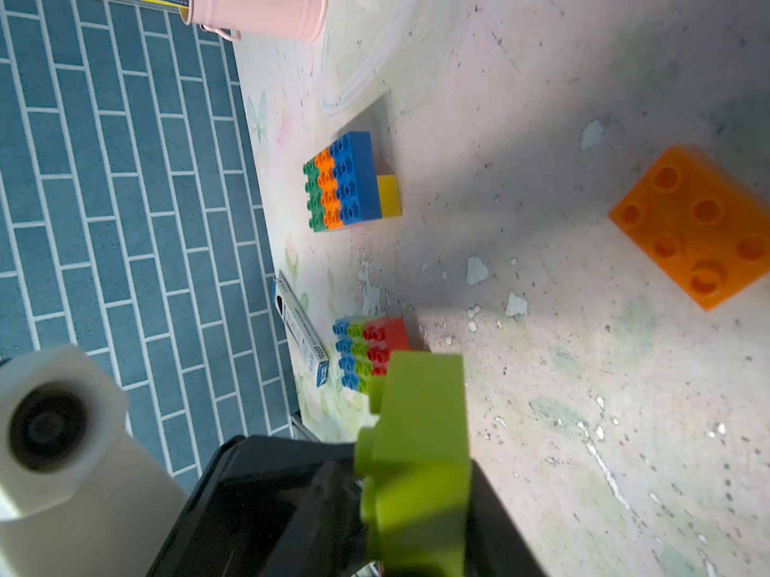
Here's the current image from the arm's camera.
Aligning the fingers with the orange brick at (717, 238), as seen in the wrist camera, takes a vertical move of 4.3 cm up.
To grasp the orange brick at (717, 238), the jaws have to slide right.
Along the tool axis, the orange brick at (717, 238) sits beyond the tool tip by 4.9 cm.
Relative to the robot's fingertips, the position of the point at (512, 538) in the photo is lower.
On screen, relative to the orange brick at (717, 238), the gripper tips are lower.
